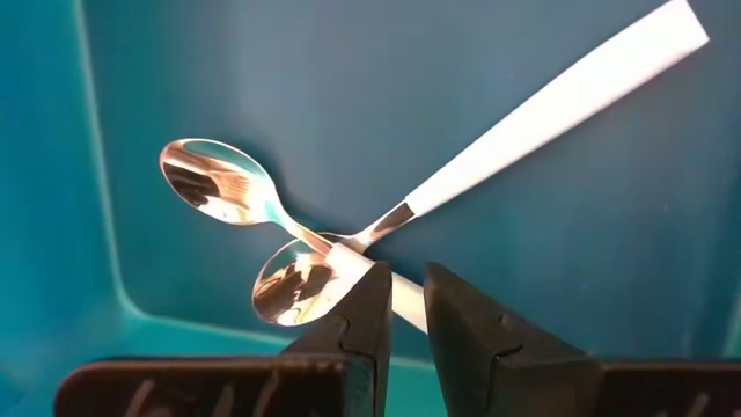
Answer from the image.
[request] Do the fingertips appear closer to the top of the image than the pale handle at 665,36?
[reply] No.
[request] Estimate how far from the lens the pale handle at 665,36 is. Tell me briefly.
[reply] Around 9cm.
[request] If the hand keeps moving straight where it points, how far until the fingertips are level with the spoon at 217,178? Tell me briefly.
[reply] That'd be 3cm.
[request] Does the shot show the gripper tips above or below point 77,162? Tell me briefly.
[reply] In the shot, the gripper tips are below point 77,162.
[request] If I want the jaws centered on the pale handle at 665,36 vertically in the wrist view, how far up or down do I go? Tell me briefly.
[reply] About 6cm up.
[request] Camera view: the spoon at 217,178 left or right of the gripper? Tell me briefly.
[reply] It's left for the spoon at 217,178.
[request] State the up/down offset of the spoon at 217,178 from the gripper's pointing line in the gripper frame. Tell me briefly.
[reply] Just 2cm up.
